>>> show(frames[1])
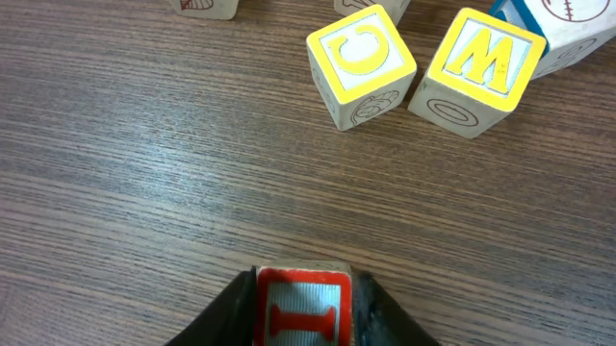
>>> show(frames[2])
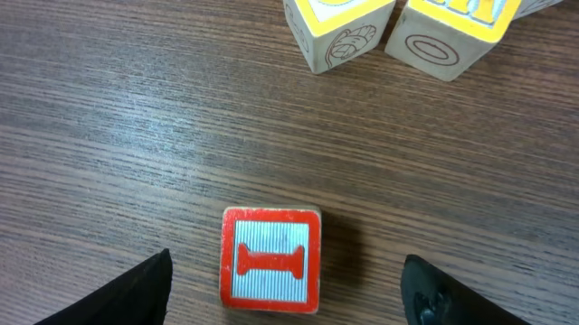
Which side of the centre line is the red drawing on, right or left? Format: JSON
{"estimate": "right"}

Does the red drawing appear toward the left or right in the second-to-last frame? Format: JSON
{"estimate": "right"}

